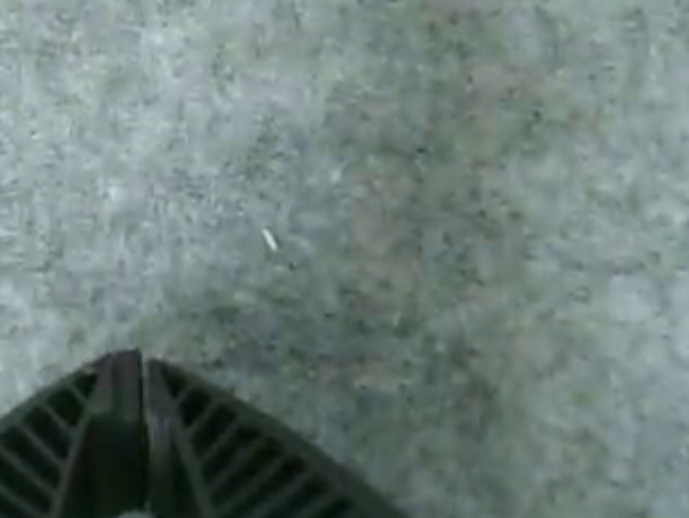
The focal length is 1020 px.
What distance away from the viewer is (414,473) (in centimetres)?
15.9

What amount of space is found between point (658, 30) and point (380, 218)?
0.198ft

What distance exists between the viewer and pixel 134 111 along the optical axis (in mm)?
167

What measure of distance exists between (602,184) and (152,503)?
9.5cm

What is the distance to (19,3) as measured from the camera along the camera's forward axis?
6.67 inches

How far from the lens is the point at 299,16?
0.176 meters

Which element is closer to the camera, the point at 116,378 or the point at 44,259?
the point at 116,378

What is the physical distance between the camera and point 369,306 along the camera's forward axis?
0.165 m

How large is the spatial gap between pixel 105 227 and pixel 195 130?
22mm

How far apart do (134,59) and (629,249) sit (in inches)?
3.43

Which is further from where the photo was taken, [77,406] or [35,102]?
[35,102]

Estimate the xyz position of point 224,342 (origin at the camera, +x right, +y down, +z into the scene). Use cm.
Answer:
(-1.9, 1.3, 16.0)

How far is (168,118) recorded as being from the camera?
0.168m

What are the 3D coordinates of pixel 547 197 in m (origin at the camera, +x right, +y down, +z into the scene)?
(0.033, -0.010, 0.173)

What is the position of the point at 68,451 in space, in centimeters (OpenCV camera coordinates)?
(-3.0, 2.1, 10.8)

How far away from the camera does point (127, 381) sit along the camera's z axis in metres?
0.122

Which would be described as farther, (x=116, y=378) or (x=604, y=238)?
(x=604, y=238)

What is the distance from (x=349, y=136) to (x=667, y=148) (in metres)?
0.053

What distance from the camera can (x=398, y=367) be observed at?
0.163 meters

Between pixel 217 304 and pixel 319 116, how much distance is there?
0.120 ft

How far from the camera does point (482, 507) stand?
0.522ft
